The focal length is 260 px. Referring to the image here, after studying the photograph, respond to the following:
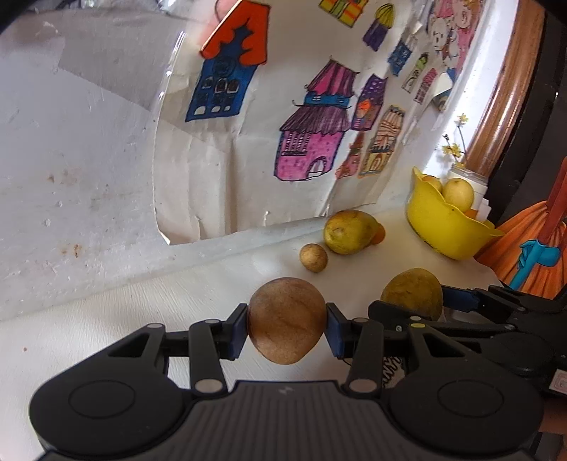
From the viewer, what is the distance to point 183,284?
0.19 m

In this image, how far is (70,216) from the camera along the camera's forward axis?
113mm

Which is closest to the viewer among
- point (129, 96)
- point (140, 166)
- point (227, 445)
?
point (227, 445)

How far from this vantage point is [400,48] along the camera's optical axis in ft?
0.64

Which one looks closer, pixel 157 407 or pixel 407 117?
pixel 157 407

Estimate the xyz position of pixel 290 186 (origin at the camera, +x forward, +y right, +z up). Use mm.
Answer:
(224, 5, 51)

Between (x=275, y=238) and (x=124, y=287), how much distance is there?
0.503 ft

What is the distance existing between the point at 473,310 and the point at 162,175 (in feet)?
0.83

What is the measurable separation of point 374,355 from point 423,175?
0.49 m

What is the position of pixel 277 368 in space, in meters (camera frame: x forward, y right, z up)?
(0.163, -0.005, -0.083)

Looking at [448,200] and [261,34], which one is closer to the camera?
[261,34]

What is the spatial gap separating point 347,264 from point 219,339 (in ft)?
0.72

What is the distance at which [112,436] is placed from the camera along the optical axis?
0.03 meters

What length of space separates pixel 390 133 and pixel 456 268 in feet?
0.91

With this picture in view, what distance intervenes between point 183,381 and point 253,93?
18.1 centimetres

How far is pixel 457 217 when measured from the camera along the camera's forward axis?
35.1cm

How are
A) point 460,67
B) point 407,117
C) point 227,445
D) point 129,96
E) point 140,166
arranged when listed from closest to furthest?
1. point 227,445
2. point 129,96
3. point 140,166
4. point 407,117
5. point 460,67

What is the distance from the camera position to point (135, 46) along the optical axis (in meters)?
0.08

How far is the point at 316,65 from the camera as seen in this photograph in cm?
15.5

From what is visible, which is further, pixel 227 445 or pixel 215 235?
pixel 215 235

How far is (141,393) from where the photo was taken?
0.05 m

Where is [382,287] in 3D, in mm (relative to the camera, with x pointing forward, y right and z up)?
(282, 110, -47)

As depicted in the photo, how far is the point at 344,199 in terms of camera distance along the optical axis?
30.8 cm
